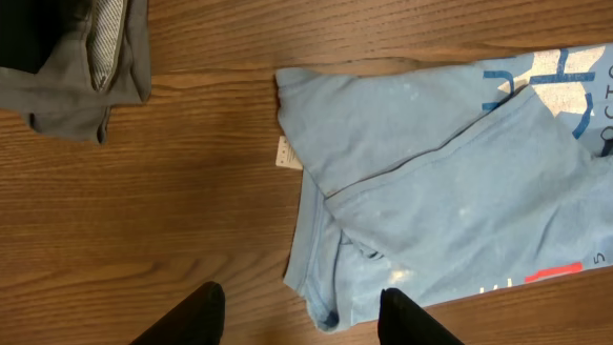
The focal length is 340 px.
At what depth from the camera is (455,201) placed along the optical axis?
1.007 ft

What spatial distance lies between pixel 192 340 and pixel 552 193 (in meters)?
0.34

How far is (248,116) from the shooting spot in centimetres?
28.5

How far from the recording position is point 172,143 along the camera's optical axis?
28.8 centimetres

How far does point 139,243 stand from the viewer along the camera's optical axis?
307 millimetres

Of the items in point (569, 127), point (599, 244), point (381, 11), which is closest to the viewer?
point (381, 11)

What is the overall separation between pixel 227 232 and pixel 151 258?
75 millimetres

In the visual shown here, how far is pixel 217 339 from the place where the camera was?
91 mm

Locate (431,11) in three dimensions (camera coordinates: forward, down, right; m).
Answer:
(0.270, -0.127, 0.098)

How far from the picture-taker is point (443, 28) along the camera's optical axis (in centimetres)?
27.4

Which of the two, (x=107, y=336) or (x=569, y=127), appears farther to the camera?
(x=107, y=336)

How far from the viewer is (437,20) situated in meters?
0.27

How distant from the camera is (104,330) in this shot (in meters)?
0.33

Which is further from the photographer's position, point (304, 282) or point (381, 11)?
point (304, 282)

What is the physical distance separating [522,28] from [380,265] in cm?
23.2

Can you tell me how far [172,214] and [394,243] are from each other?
203 mm

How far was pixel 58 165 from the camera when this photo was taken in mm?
289

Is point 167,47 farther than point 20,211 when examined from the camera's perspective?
No

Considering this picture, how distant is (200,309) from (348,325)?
0.29 metres

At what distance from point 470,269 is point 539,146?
0.417 ft

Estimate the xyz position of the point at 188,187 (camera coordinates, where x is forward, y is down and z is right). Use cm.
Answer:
(29.7, 1.3, -10.3)

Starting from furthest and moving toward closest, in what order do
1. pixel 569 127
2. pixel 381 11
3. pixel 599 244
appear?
1. pixel 599 244
2. pixel 569 127
3. pixel 381 11

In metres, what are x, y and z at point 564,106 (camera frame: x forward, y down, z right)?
(0.291, -0.056, 0.219)
